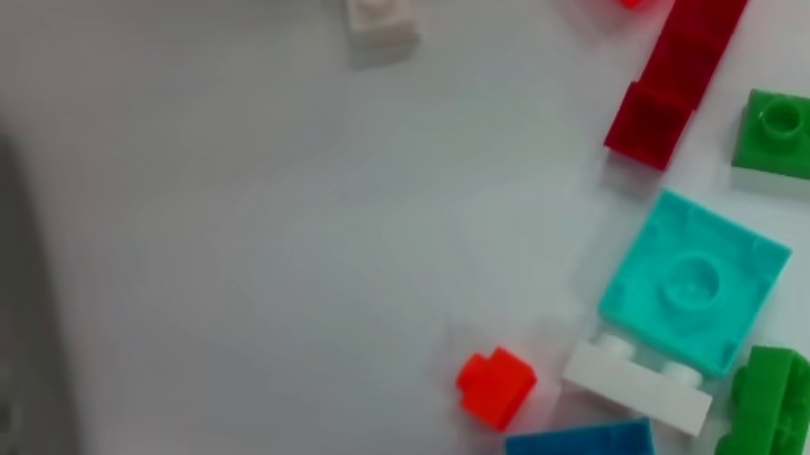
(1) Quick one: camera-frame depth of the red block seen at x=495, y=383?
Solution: 21.0 cm.
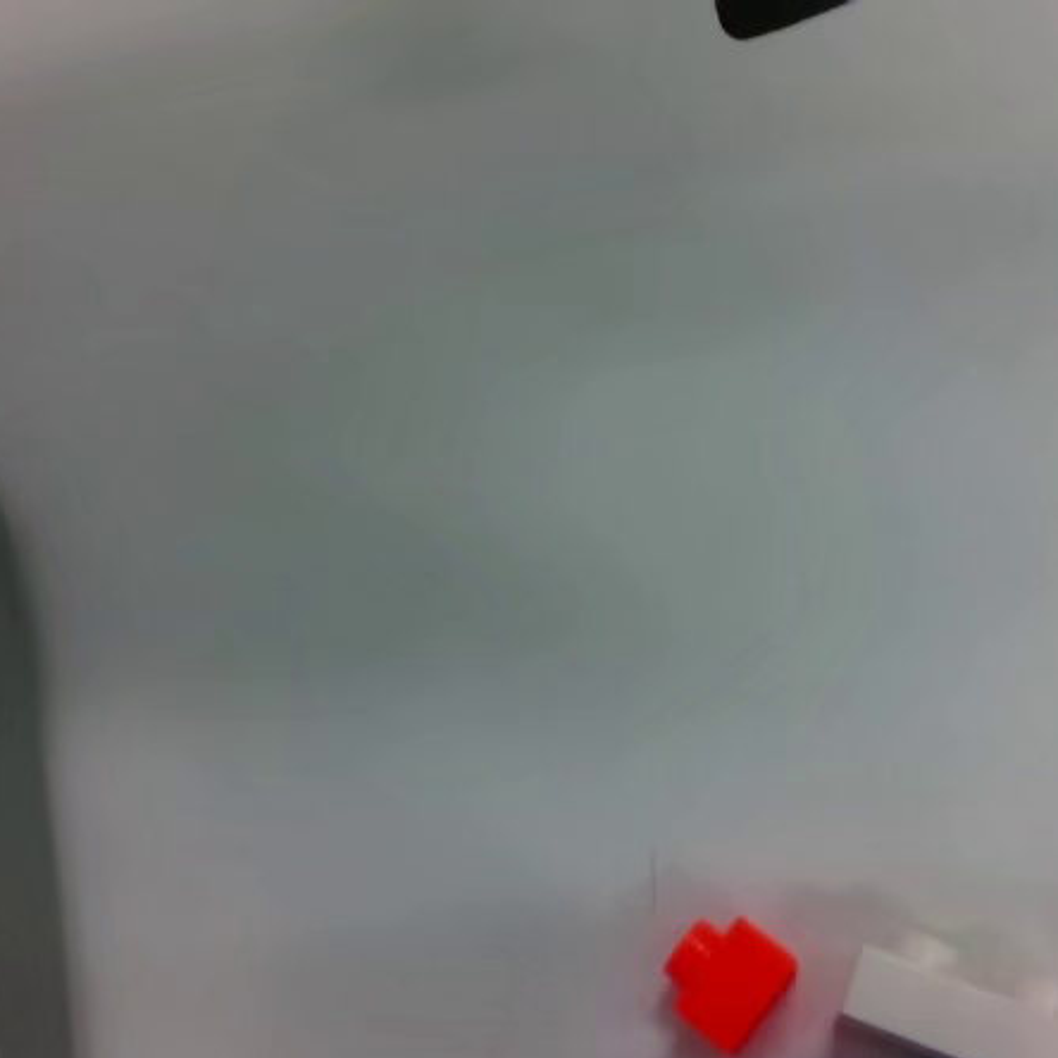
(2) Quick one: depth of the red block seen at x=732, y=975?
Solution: 19.2 cm.
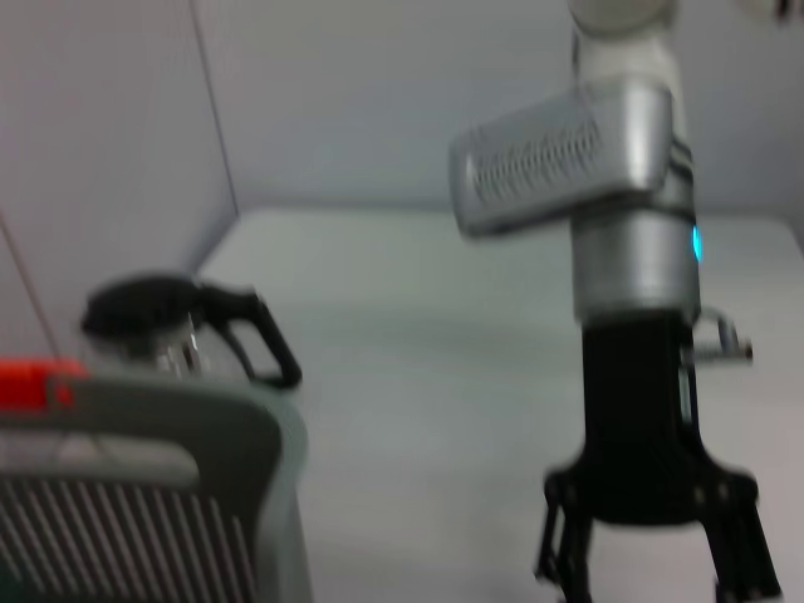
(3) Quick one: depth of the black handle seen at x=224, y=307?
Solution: 52.0 cm.
